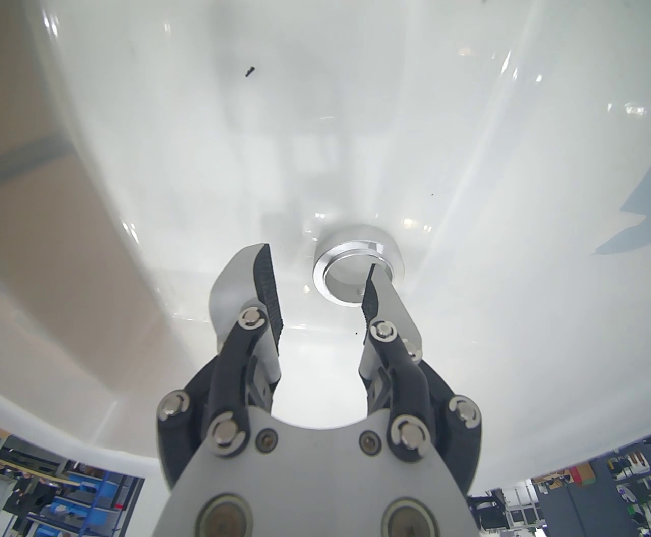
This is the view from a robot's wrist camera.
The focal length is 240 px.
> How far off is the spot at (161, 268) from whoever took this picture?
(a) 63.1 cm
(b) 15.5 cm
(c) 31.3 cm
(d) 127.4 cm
b
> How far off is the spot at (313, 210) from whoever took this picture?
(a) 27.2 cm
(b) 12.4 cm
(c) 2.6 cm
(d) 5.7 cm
b
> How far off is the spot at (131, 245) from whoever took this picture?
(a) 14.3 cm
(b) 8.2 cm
a
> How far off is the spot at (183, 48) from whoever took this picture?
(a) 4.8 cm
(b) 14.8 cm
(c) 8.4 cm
c
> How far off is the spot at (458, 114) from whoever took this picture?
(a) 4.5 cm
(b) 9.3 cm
b
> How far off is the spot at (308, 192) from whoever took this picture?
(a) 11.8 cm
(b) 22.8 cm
a
